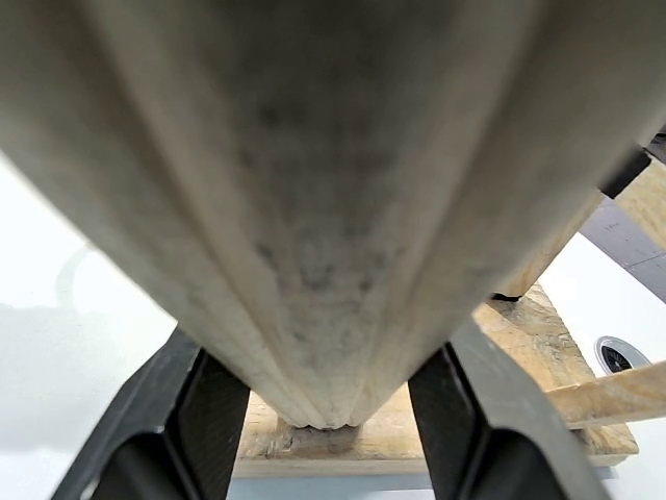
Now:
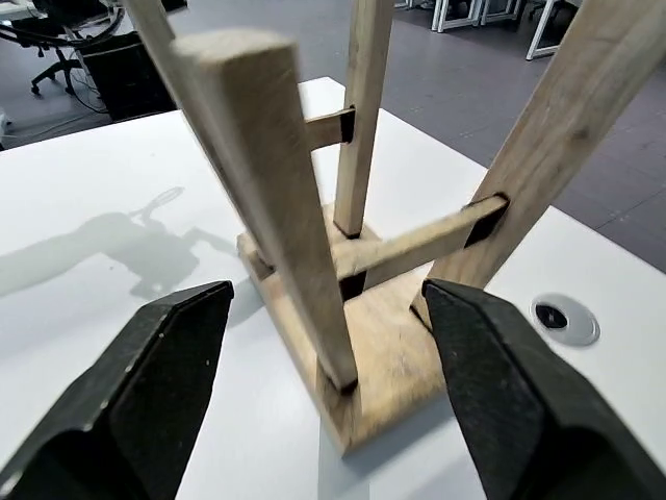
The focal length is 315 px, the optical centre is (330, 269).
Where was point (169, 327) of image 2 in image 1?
on the gripper
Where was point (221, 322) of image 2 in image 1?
on the gripper
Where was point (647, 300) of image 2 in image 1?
out of view
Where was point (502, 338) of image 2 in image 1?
on the gripper
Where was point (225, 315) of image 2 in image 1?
on the gripper
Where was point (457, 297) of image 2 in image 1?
on the gripper
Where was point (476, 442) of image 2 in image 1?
on the gripper
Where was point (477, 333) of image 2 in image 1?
on the gripper
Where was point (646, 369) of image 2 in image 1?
out of view
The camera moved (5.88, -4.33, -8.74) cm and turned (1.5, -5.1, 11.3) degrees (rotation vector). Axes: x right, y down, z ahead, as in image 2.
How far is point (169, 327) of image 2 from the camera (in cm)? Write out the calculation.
Match in image 1: it moves with the camera, so can't triangulate
Estimated depth ≈ 6.6 cm
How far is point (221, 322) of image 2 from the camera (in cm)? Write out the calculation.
Match in image 1: it moves with the camera, so can't triangulate
Estimated depth ≈ 9.4 cm
